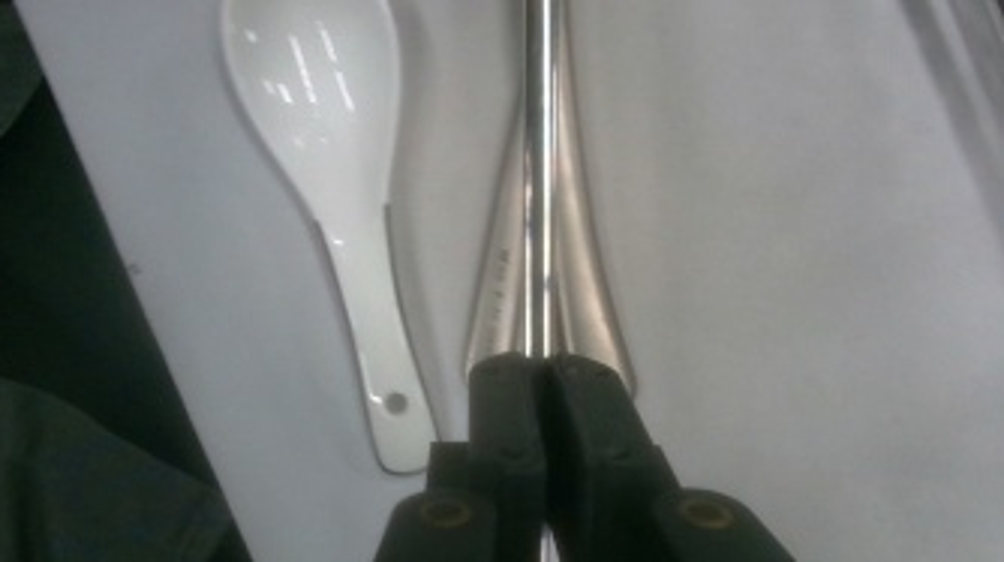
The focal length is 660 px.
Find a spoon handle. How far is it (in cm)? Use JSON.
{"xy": [404, 431], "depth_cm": 16.8}
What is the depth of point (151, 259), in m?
0.175
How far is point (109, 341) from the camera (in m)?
0.224
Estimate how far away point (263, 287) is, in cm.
17.6
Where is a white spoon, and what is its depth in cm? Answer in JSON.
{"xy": [311, 49], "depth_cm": 16.2}
